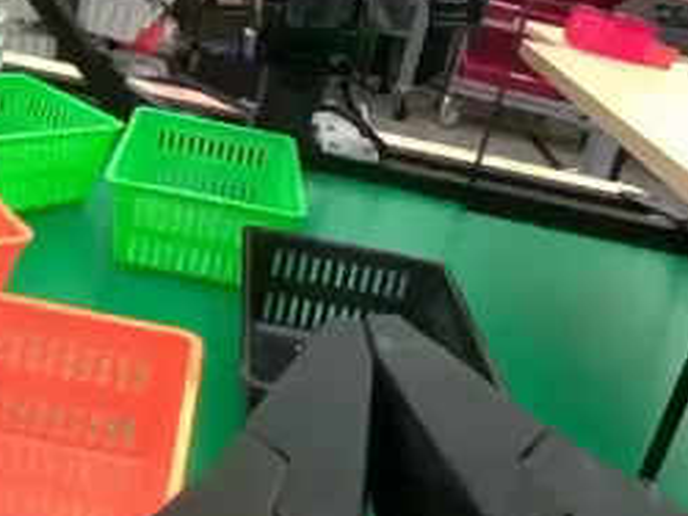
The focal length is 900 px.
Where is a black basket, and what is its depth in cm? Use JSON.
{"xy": [313, 280], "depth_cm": 47.0}
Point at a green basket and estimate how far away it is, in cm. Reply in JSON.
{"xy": [26, 155], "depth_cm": 52.2}
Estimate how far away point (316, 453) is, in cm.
7.0
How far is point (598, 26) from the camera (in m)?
2.74
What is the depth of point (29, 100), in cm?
61.6
